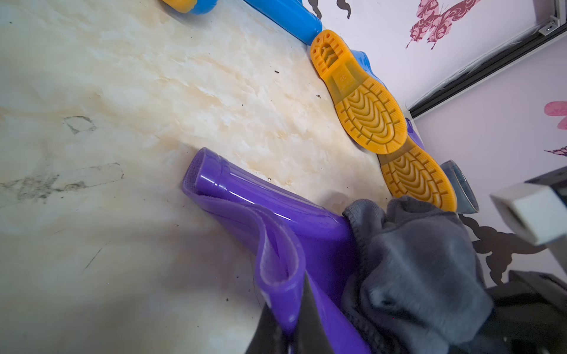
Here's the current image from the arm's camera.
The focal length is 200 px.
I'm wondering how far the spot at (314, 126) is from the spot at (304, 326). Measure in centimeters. 26.2 cm
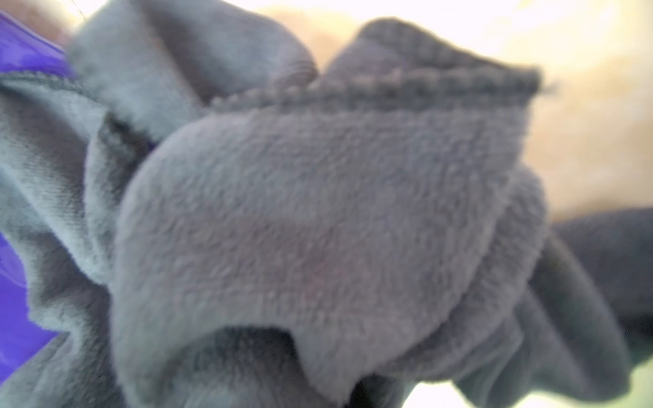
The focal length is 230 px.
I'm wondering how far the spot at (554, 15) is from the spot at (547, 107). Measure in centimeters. 3.2 cm
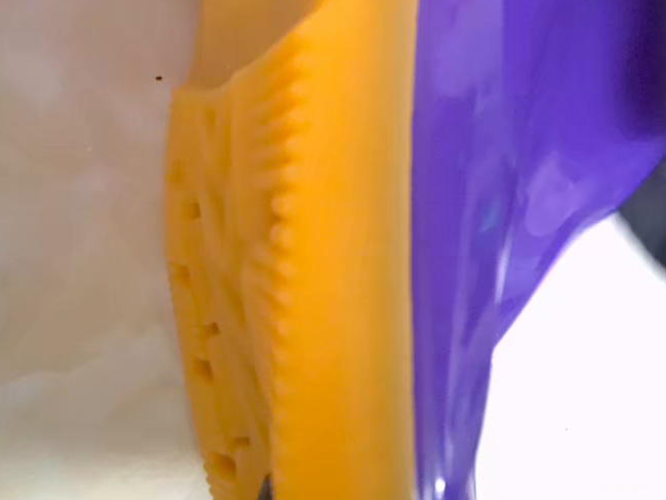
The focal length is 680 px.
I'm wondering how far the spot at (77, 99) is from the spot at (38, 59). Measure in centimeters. 0.9 cm
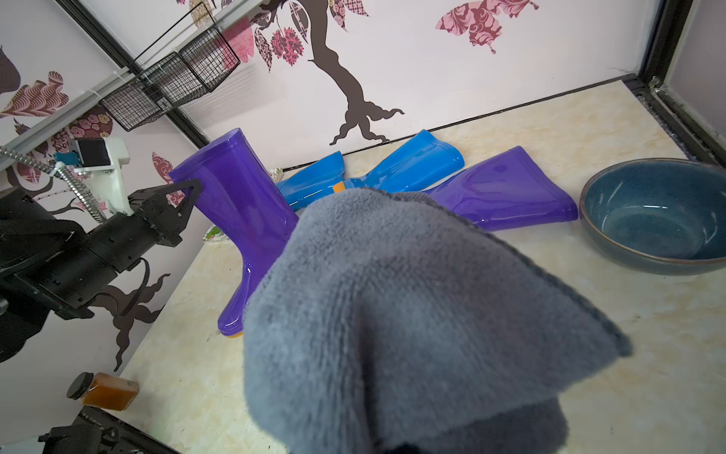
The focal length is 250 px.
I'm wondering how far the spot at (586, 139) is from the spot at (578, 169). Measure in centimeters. 7.4 cm
